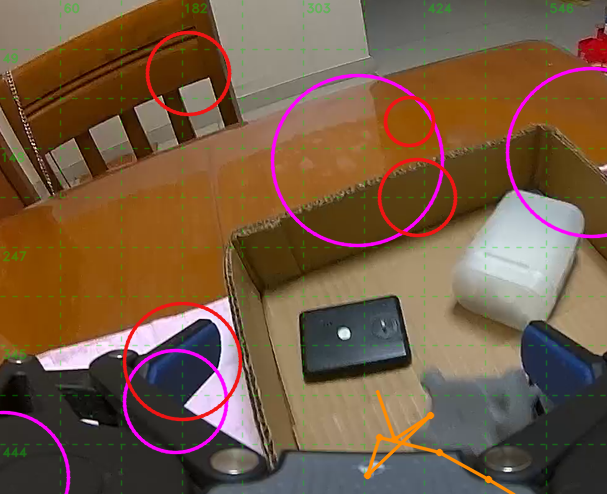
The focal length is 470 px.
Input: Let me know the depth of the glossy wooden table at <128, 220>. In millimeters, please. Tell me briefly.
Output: The camera is 463 millimetres from the glossy wooden table at <128, 220>.
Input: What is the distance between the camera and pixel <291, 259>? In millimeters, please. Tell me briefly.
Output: Approximately 330 millimetres.
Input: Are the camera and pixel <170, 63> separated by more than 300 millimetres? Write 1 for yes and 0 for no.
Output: 1
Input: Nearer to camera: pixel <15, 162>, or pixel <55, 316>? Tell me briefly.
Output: Pixel <55, 316> is closest.
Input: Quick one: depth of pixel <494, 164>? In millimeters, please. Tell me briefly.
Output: I'd estimate 320 millimetres.
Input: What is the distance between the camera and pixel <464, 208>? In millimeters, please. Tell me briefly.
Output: 342 millimetres from the camera.
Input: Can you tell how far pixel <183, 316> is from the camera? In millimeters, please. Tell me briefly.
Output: Around 360 millimetres.
